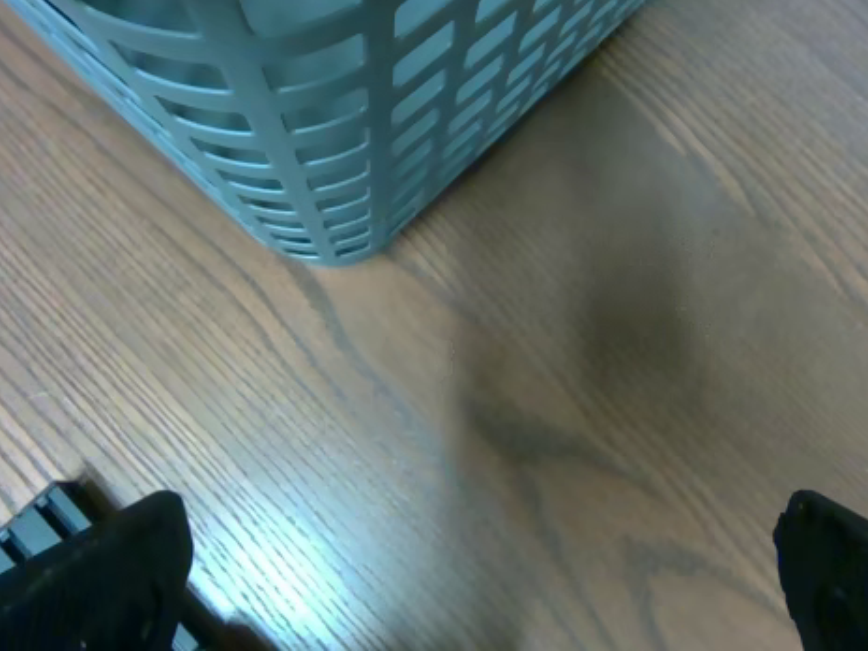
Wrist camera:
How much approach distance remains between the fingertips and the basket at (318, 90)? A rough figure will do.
10 cm
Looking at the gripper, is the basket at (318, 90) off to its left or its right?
left
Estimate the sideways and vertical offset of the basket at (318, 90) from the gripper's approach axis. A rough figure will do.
left by 4 cm / up by 6 cm
